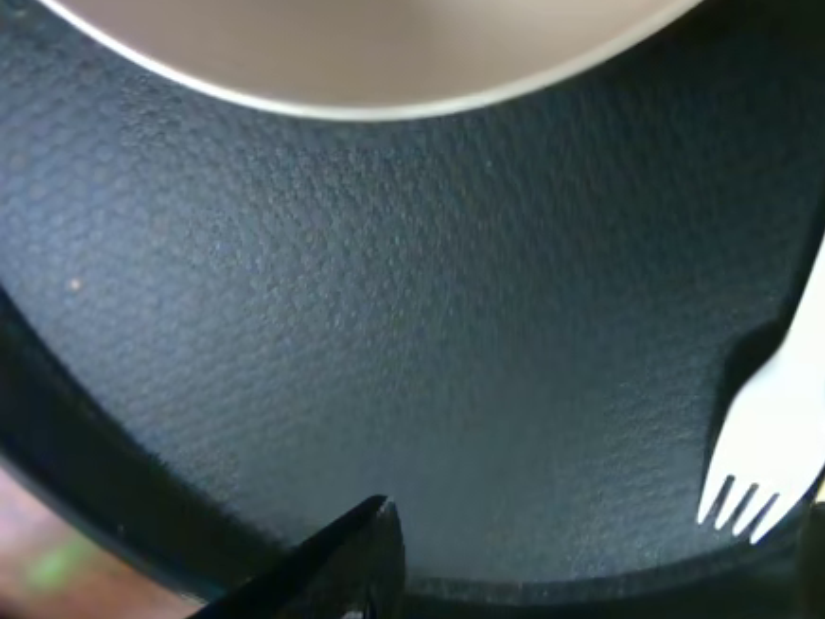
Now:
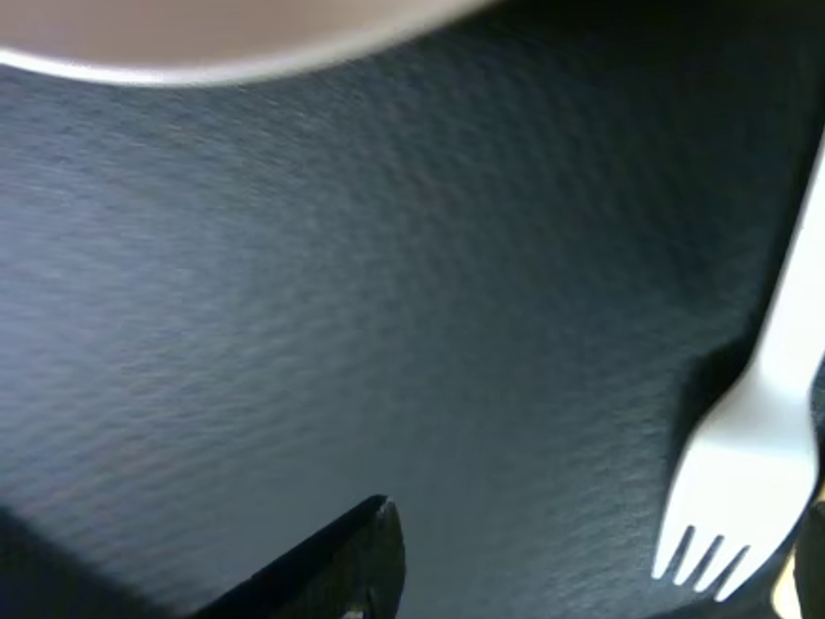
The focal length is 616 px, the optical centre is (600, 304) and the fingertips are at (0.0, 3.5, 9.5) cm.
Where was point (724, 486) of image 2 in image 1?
[759, 442]
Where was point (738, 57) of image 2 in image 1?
[780, 89]
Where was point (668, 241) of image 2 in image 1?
[717, 239]
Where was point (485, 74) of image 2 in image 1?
[571, 101]
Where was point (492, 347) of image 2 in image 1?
[565, 325]
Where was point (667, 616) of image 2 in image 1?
[707, 556]
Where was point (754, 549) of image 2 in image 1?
[782, 497]
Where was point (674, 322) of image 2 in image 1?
[719, 306]
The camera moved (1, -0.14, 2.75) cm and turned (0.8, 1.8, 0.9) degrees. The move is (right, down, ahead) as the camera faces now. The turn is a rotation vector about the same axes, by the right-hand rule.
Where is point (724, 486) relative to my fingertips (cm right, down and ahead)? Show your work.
Same point in image 1: (759, 442)
Lens distortion: small
Corrected for the turn = (759, 442) rotated by (-0.8, -1.8, -0.9) degrees = (741, 448)
Parallax in y = 448 - 486 = -38 px
Pixels from centre = 448 - 304 = 144 px
Depth = (focal length * move down - pixels from centre * move ahead) / parallax = (616 * (-0.14) - 144 * 2.75) / (-38) = (-86.24 - 396) / (-38) = -482.24 / (-38) = 12.7 cm
Right of the camera = (x - centre x) * depth / focal length = (724 - 600) * 12.7 / 616 = 2.6 cm
Down from the camera = (y - centre y) * depth / focal length = (486 - 304) * 12.7 / 616 = 3.8 cm
Offset = (right, down, depth) - fingertips = (2.6, 3.8, 12.7) - (0.0, 3.5, 9.5) = (2.6, 0.3, 3.2) cm
Between the fingers? no
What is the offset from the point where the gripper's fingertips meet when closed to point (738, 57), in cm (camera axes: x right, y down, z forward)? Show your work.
Same point in image 1: (780, 89)
Lens distortion: small
Corrected for the turn = (780, 89) rotated by (-0.8, -1.8, -0.9) degrees = (755, 98)
Parallax in y = 98 - 57 = 41 px
Pixels from centre = 98 - 304 = -206 px
Depth = (focal length * move down - pixels from centre * move ahead) / parallax = (616 * (-0.14) - (-206) * 2.75) / 41 = (-86.24 - (-566.5)) / 41 = 480.26 / 41 = 11.7 cm
Right of the camera = (x - centre x) * depth / focal length = (738 - 600) * 11.7 / 616 = 2.6 cm
Down from the camera = (y - centre y) * depth / focal length = (57 - 304) * 11.7 / 616 = -4.7 cm
Offset = (right, down, depth) - fingertips = (2.6, -4.7, 11.7) - (0.0, 3.5, 9.5) = (2.6, -8.2, 2.2) cm
Between the fingers? no
